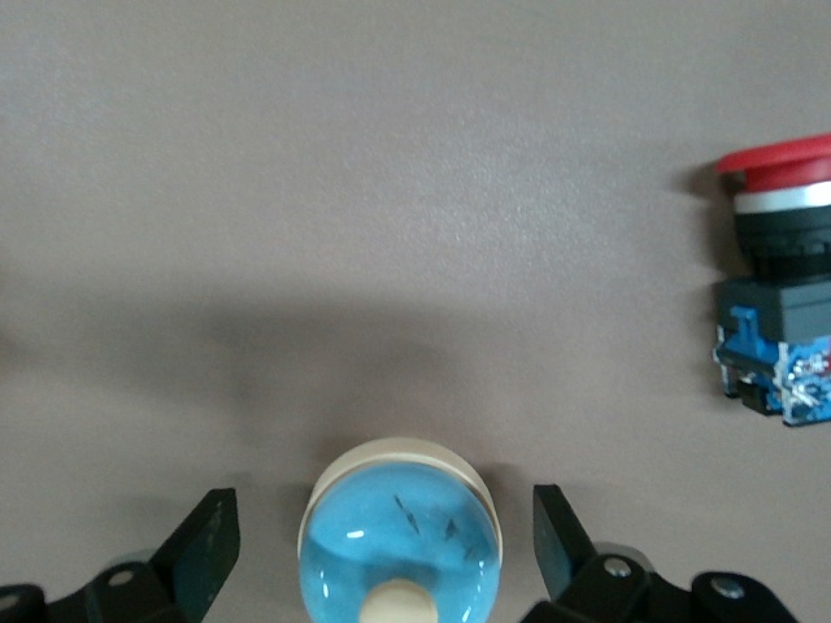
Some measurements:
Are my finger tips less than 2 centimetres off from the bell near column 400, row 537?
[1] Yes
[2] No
2
